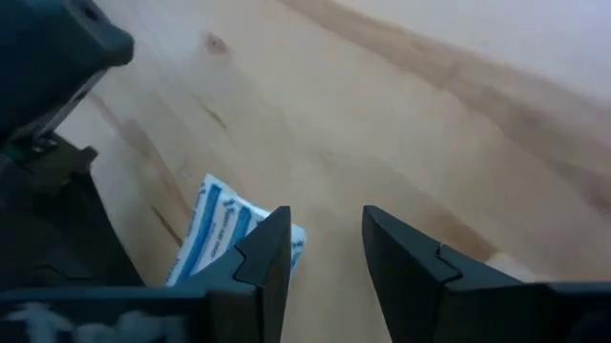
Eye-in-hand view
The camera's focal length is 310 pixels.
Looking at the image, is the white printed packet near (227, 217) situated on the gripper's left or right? Left
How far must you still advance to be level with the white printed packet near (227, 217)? 2.6 centimetres
